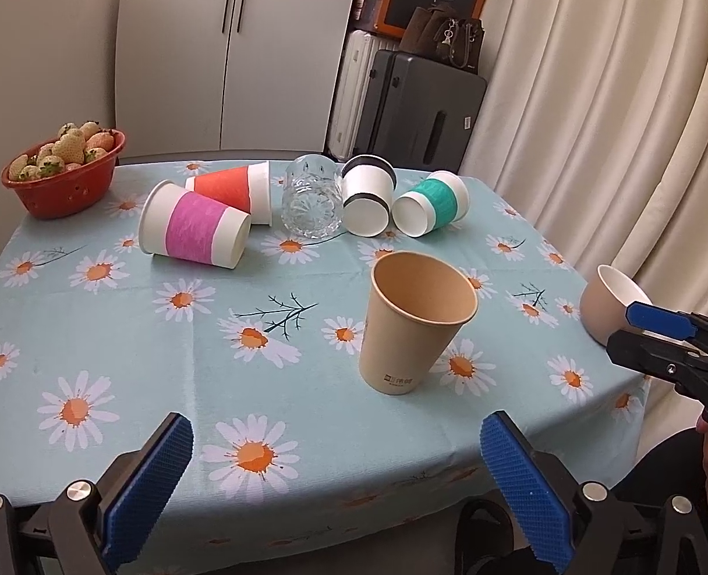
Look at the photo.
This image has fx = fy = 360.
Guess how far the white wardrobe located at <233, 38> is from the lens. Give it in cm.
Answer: I'd estimate 120 cm.
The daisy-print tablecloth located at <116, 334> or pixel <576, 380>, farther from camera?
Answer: That's pixel <576, 380>.
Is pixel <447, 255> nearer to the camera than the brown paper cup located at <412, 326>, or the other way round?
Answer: Going with the brown paper cup located at <412, 326>.
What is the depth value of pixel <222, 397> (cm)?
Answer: Depth: 23 cm.
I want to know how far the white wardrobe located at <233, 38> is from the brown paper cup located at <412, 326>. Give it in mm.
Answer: That's roughly 1577 mm.
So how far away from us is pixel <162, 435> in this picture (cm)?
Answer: Pixel <162, 435> sits about 8 cm away.
